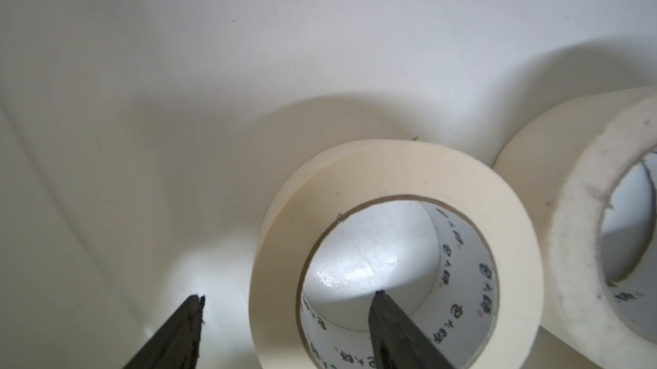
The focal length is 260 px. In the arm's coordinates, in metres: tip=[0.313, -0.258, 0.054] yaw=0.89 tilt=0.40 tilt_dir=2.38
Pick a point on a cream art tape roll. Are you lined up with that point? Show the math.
Cream art tape roll: pixel (584, 148)
Where the gripper would land: (291, 306)
Offset right in the picture ≈ 0.108 m
Offset up in the picture ≈ 0.056 m
Picture right, in the arm's axes = (cos(yaw), sin(yaw)) = (cos(0.89), sin(0.89)) = (0.629, 0.777)
Picture up, in the arm's axes = (-sin(yaw), cos(yaw)) = (-0.777, 0.629)
Move = offset right × picture right + offset up × picture up = 0.108 × (0.629, 0.777) + 0.056 × (-0.777, 0.629) = (0.024, 0.119) m
New position = tip + move = (0.313, -0.258) + (0.024, 0.119) = (0.337, -0.139) m
Length of the move = √(0.024² + 0.119²) = 0.121 m
Lined up (within 0.02 m)? 0.121 ≥ 0.02, so no
